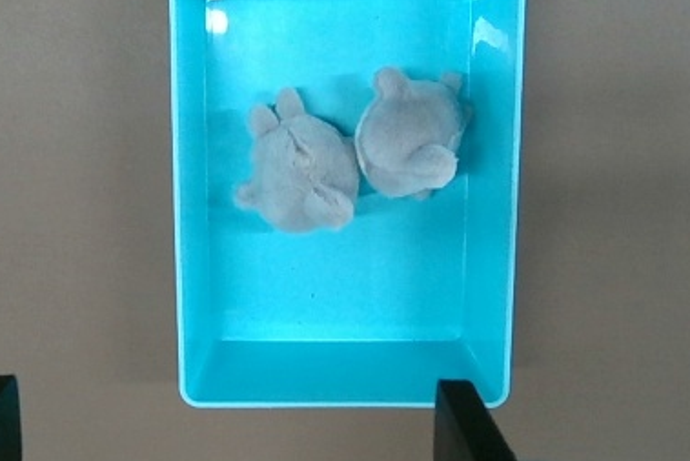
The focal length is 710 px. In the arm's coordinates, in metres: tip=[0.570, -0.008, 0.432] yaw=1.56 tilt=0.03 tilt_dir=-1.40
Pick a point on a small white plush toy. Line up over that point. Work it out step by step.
Small white plush toy: pixel (304, 186)
Where the gripper would land: (271, 189)
Error right in the image ~ 0.026 m
Error up in the image ~ 0.003 m
Image right, in the arm's axes = (cos(yaw), sin(yaw)) = (cos(1.56), sin(1.56)) = (0.011, 1.000)
Image up, in the arm's axes = (-sin(yaw), cos(yaw)) = (-1.000, 0.011)
Move = error right * image right + error up * image up = 0.026 * (0.011, 1.000) + 0.003 * (-1.000, 0.011) = (-0.003, 0.026) m
New position = tip + move = (0.570, -0.008) + (-0.003, 0.026) = (0.567, 0.018) m
Distance to move = sqrt((-0.003)**2 + 0.026**2) = 0.026 m
Lined up already (within 0.02 m)? 0.026 >= 0.02, so no
